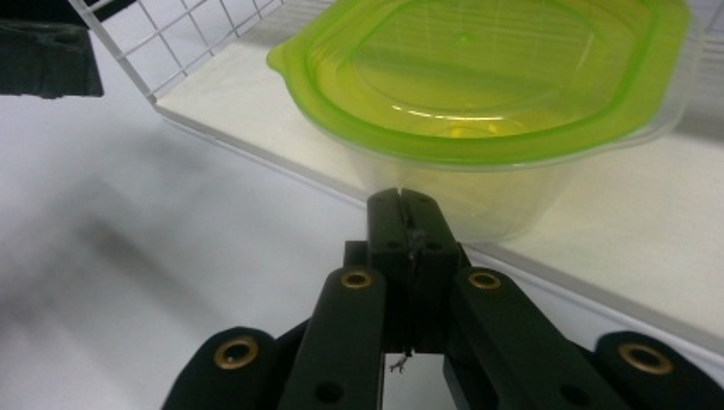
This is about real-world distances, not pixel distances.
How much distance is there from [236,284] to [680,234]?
165 mm

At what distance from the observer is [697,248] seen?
0.119 m

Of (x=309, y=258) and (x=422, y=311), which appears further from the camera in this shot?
(x=309, y=258)

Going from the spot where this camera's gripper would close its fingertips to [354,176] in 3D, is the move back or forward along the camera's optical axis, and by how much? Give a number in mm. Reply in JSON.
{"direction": "forward", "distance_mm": 52}

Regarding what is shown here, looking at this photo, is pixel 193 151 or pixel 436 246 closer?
pixel 436 246

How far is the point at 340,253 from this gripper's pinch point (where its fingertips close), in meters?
0.051

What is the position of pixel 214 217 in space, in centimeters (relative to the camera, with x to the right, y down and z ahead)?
(-7.3, 0.6, 18.4)

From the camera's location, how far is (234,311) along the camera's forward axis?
151mm

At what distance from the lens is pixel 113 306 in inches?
6.42

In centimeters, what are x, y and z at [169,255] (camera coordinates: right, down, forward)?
(-9.0, 2.3, 17.4)

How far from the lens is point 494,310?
0.215 feet

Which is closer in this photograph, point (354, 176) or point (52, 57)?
point (52, 57)

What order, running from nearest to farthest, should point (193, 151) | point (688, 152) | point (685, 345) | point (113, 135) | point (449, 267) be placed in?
point (449, 267) < point (685, 345) < point (688, 152) < point (193, 151) < point (113, 135)

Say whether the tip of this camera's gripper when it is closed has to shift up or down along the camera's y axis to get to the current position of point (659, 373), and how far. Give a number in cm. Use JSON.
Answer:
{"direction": "down", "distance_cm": 1.6}

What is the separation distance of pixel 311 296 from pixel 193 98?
0.504 ft

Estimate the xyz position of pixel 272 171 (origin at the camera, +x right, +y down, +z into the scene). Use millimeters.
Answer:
(-47, -18, 197)

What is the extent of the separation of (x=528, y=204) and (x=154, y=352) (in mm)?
157

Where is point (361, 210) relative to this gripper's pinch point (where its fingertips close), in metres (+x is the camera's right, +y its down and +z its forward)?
(-0.009, -0.006, 0.058)

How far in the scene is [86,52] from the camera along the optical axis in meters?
0.123

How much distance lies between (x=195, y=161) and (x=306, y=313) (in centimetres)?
12.2

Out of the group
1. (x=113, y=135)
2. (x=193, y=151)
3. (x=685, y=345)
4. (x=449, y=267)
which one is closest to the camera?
(x=449, y=267)

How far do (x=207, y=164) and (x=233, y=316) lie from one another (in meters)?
0.097

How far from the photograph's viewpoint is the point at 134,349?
0.149 m

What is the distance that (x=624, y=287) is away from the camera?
11.6 cm

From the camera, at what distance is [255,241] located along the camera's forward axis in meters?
0.171

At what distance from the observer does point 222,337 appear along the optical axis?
2.45 inches

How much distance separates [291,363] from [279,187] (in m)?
0.133
